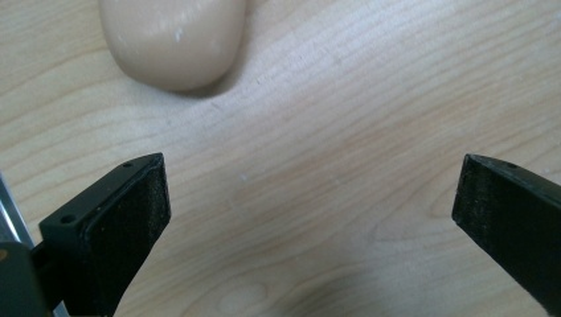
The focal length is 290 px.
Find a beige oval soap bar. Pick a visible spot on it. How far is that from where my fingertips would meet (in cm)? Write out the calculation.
Where the fingertips would meet: at (305, 177), depth ~ 11.4 cm
Beige oval soap bar: at (172, 37), depth ~ 10.4 cm
Forward = object depth - fingertip depth = 10.4 - 11.4 = -1.0 cm
Right of the fingertips ~ -4.9 cm
Down from the fingertips ~ -5.1 cm
Total distance = sqrt(forward**2 + right**2 + down**2) = sqrt((-1.0)**2 + (-4.9)**2 + (-5.1)**2) = 7.1 cm
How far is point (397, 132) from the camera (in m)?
0.129
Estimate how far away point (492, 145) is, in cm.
12.9
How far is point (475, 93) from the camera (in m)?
0.128
